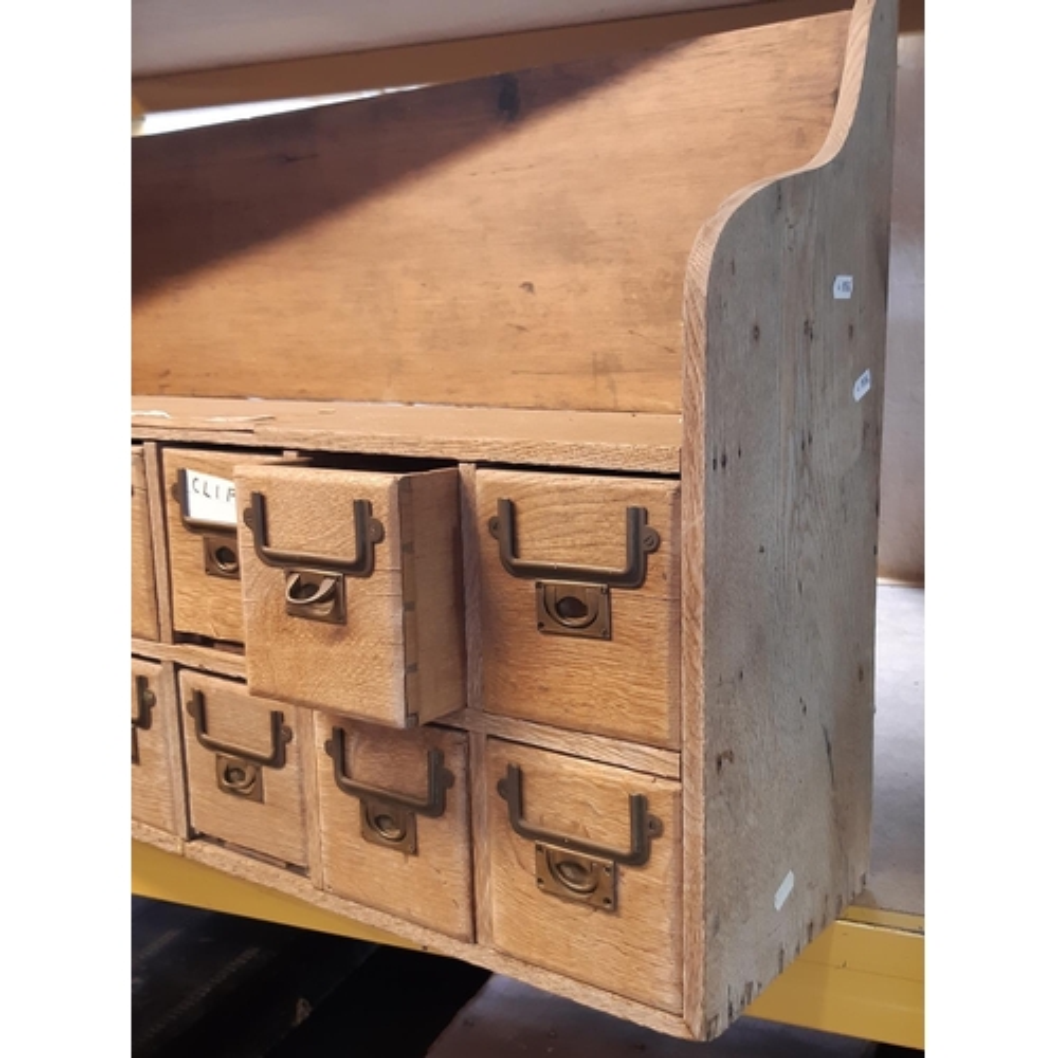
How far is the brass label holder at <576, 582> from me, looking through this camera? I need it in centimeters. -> around 104.3 centimeters
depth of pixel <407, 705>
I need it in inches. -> around 41.9 inches
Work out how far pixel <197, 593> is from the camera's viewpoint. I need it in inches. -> around 49.7 inches
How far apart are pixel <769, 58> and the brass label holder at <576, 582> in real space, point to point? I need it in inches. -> around 17.0 inches
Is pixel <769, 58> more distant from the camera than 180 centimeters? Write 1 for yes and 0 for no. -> 0
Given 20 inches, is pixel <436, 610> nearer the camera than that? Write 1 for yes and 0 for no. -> 0
